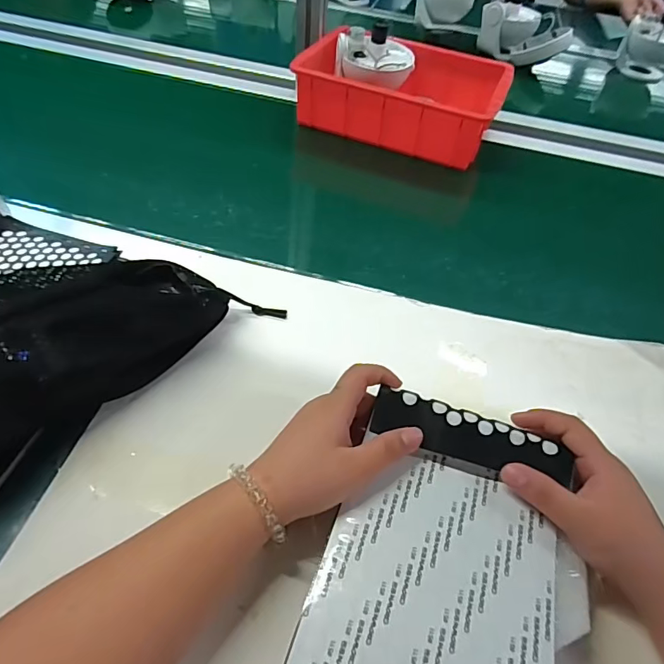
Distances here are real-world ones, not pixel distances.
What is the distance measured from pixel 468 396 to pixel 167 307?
0.27m

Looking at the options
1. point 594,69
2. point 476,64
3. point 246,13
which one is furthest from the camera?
point 246,13

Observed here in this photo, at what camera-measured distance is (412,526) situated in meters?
0.29

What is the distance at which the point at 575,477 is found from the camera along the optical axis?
30.4cm

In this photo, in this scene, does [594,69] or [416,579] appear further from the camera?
[594,69]

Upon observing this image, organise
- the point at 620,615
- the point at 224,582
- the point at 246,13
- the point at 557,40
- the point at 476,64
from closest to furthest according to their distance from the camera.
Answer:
the point at 224,582
the point at 620,615
the point at 476,64
the point at 557,40
the point at 246,13

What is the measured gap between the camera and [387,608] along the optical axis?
26.3cm

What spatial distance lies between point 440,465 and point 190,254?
0.33 metres

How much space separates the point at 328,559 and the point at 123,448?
0.18 metres

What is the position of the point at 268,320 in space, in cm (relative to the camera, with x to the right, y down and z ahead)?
(-6.1, -1.1, 44.4)

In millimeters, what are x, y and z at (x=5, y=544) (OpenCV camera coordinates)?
(-213, 138, 303)

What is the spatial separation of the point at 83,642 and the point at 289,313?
11.44 inches

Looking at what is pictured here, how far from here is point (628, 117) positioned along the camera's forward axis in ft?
3.38

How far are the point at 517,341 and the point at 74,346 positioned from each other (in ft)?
1.27

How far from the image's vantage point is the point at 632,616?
299 mm

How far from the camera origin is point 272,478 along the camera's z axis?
28.4cm

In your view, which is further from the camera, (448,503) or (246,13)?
(246,13)

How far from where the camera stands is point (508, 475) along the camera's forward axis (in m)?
0.30

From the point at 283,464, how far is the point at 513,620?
15.7 cm

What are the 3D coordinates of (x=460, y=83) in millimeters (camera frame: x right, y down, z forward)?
(201, -389, 731)

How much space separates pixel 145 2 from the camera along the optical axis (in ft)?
3.44

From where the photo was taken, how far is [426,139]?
25.52 inches

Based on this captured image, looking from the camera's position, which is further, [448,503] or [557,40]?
[557,40]
